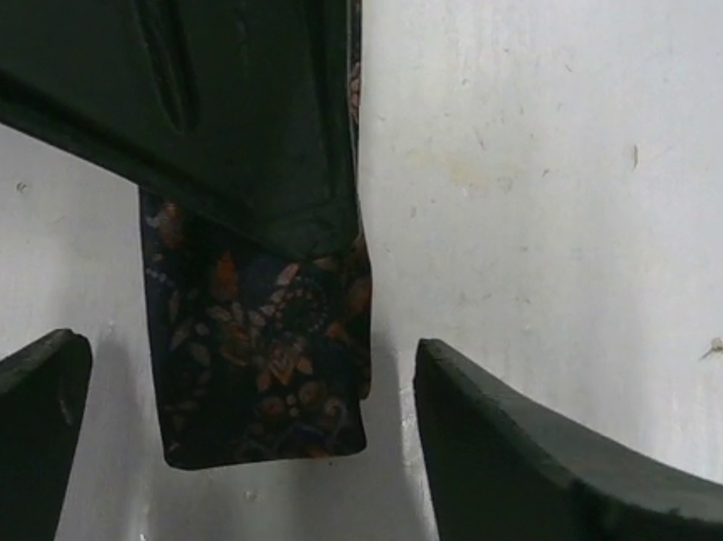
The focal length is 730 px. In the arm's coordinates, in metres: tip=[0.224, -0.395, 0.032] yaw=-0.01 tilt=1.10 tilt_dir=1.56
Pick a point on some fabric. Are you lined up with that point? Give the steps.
Fabric: at (257, 318)
Spot straight below the gripper: (246, 351)
Error right in the image ≈ 0.002 m
Error up in the image ≈ 0.005 m
Image right, in the arm's axes = (cos(yaw), sin(yaw)) = (cos(-0.01), sin(-0.01)) = (1.000, -0.010)
Image up, in the arm's axes = (-sin(yaw), cos(yaw)) = (0.010, 1.000)
Move = error right × image right + error up × image up = 0.002 × (1.000, -0.010) + 0.005 × (0.010, 1.000) = (0.002, 0.005) m
New position = tip + move = (0.224, -0.395) + (0.002, 0.005) = (0.226, -0.390) m
Length of the move = √(0.002² + 0.005²) = 0.005 m
Lined up (within 0.02 m)? 0.005 < 0.02, so yes
